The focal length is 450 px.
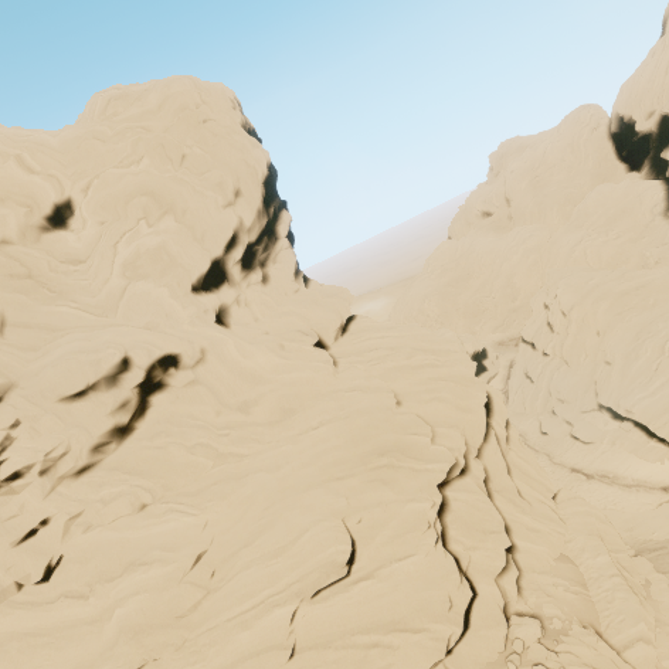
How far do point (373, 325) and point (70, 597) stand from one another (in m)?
21.6

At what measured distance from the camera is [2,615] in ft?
65.9

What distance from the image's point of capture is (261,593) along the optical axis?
18947 millimetres

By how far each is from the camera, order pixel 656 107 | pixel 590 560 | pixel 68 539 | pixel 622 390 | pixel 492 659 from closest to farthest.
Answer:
pixel 492 659 < pixel 68 539 < pixel 590 560 < pixel 622 390 < pixel 656 107

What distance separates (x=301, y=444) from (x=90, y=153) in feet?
72.8

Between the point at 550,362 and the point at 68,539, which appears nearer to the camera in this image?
the point at 68,539

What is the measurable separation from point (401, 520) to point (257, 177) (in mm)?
22175

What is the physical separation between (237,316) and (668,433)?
114 feet

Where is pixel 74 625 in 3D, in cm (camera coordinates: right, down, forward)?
(-1078, 1213, 2000)

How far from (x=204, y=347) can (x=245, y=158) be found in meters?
12.8

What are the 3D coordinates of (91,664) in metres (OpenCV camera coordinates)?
(-9.48, 12.93, 18.84)

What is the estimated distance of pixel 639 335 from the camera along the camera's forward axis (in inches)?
1592

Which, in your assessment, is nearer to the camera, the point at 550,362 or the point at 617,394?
the point at 617,394

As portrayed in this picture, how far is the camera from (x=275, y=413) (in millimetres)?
25698

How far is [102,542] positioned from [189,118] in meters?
24.4

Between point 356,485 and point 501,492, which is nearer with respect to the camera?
point 356,485

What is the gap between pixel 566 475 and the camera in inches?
1571

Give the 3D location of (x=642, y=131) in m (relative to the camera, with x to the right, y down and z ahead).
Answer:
(51.85, -34.20, 72.10)

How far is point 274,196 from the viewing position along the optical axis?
104 feet

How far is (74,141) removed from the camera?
29711mm

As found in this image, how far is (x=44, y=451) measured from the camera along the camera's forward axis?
70.5 ft

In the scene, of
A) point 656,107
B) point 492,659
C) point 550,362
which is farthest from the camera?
point 656,107

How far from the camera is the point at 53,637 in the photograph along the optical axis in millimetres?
19726
